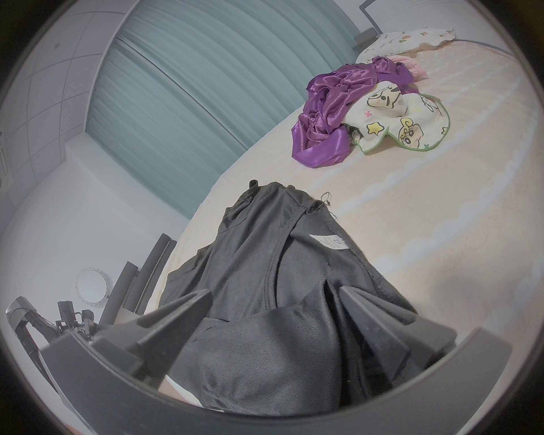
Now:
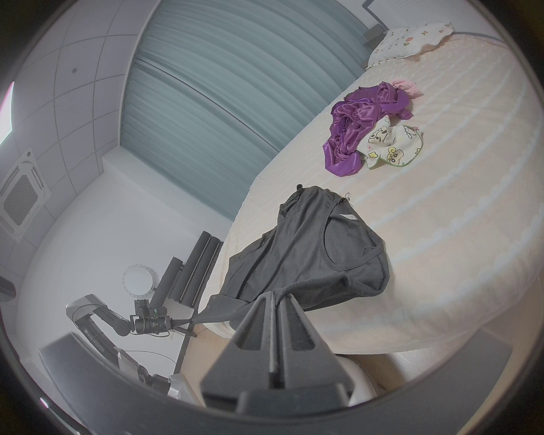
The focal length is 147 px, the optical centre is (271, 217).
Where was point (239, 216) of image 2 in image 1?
[193, 220]
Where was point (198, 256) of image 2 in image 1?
[155, 261]
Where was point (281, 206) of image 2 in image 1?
[227, 210]
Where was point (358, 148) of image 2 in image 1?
[346, 119]
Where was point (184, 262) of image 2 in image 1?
[140, 268]
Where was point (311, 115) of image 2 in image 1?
[287, 114]
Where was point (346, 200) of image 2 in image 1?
[323, 205]
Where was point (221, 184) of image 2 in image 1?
[185, 182]
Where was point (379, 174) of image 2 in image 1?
[386, 161]
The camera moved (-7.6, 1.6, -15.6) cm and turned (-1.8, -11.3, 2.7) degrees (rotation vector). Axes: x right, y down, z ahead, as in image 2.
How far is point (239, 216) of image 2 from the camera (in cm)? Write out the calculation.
In image 1: (193, 220)
Lens distortion: too large to triangulate
Depth ~ 113.4 cm
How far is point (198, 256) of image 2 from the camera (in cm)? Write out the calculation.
In image 1: (155, 261)
Lens distortion: too large to triangulate
Depth ~ 214.2 cm
